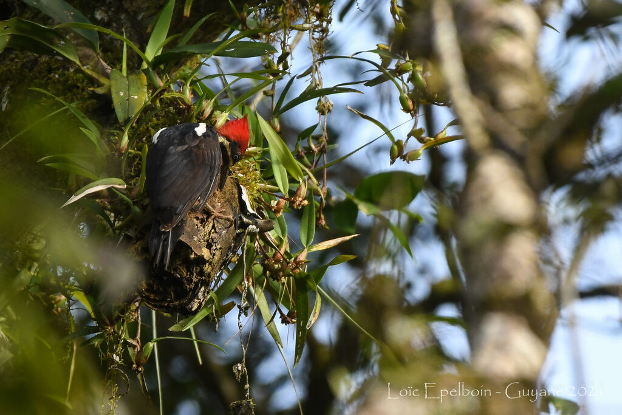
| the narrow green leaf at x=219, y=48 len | 0.20 m |
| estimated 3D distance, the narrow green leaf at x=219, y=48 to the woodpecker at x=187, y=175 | 0.25 m |
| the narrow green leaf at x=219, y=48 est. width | 0.02 m |
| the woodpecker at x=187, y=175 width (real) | 0.13 m |
